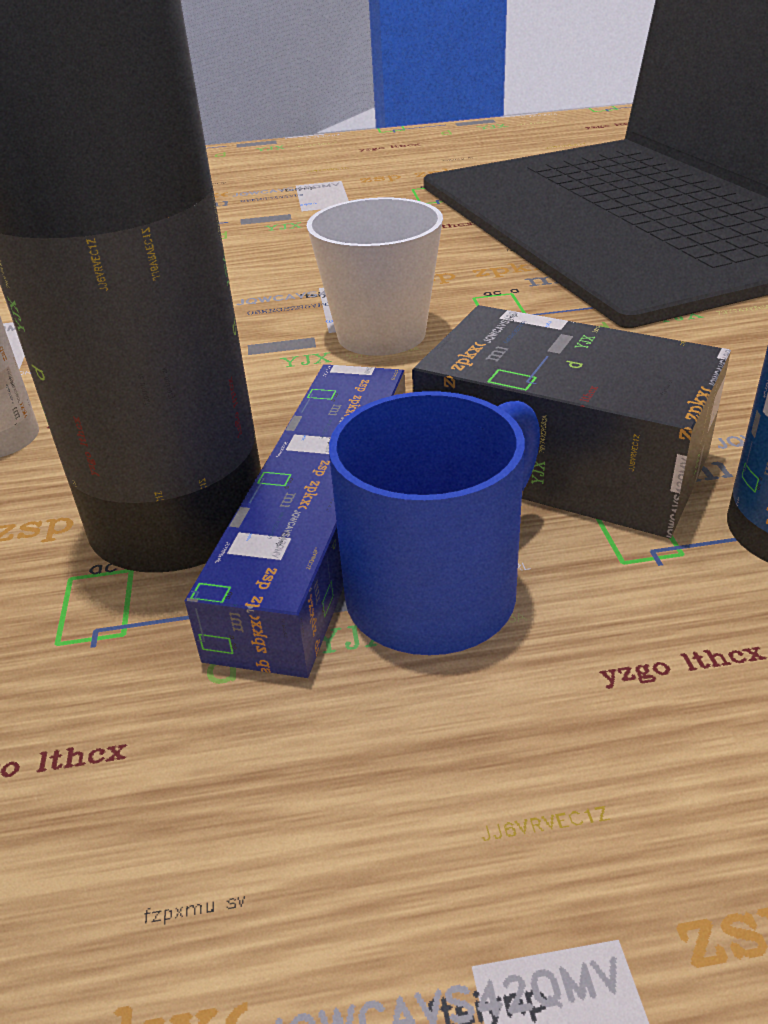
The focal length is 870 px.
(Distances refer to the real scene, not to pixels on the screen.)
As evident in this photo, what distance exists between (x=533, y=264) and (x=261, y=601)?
416mm

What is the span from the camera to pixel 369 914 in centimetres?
26.4

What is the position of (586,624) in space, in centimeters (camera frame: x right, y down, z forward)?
(8.3, 4.6, 35.4)

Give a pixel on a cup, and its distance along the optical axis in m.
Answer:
(379, 274), 0.504 m

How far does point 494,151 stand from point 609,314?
0.40 metres

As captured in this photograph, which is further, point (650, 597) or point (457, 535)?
point (650, 597)

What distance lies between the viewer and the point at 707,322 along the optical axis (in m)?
0.56

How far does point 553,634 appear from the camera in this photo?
351 mm

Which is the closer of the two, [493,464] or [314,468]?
[493,464]

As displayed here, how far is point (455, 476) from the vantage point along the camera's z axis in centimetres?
37.5

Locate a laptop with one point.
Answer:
(652,187)

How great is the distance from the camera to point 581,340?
422mm

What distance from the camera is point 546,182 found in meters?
0.76

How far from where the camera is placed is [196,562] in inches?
15.52

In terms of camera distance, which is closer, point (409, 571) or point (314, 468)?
point (409, 571)

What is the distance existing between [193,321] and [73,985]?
0.748 feet

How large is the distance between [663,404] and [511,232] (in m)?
0.34

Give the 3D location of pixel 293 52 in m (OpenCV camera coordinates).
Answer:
(-0.437, -2.220, 4.183)

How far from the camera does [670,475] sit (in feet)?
1.23
